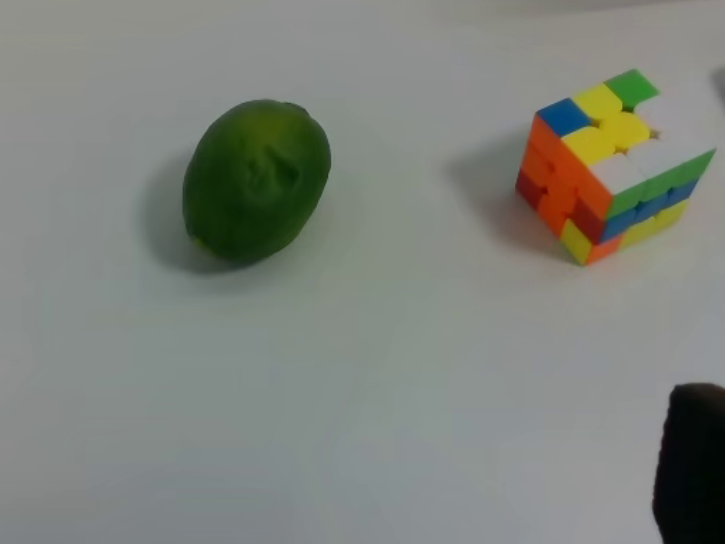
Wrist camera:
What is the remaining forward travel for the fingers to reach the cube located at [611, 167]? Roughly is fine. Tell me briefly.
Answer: 0.20 m ahead.
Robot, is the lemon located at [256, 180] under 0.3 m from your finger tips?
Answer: Yep
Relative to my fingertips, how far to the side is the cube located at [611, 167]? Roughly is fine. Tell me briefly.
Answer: Close to 0.12 m right.
